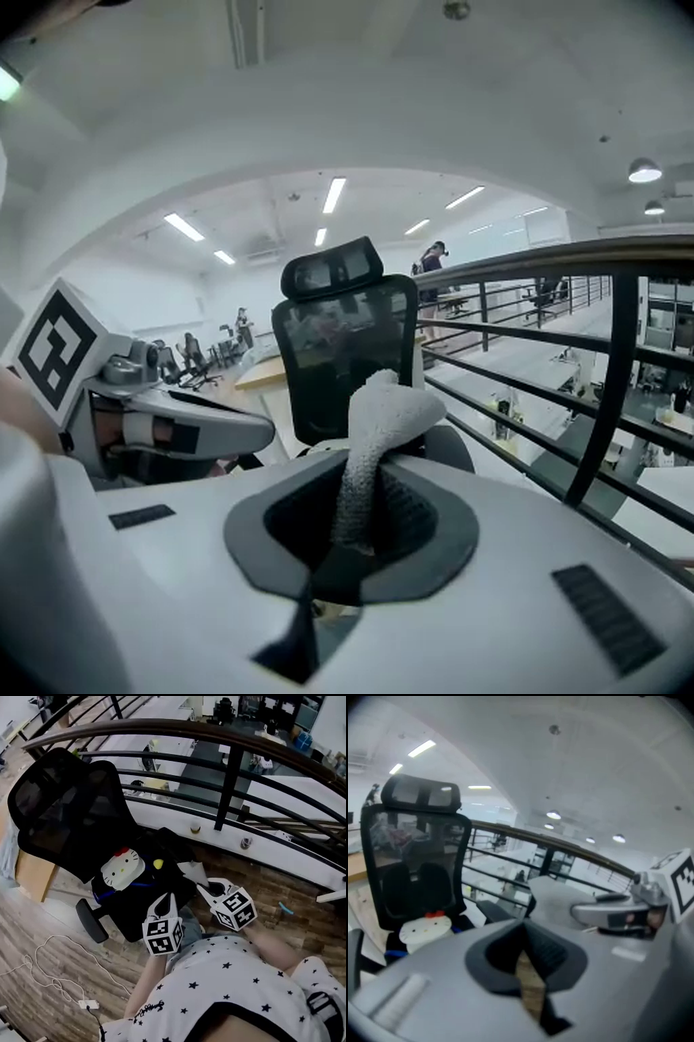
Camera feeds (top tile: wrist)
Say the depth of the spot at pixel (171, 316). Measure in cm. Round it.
386 cm
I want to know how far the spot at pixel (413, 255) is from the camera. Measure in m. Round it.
5.01 m
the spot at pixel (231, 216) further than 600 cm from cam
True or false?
False
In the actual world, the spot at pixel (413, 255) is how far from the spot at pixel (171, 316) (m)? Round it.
6.12 m
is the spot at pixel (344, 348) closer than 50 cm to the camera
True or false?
False
